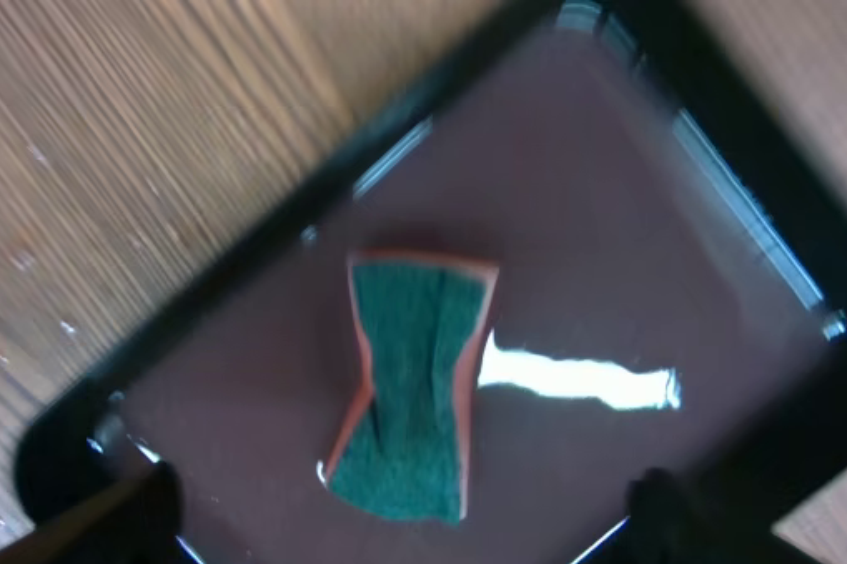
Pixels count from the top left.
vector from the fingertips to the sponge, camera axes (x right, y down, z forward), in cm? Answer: (-0.3, 2.5, 9.2)
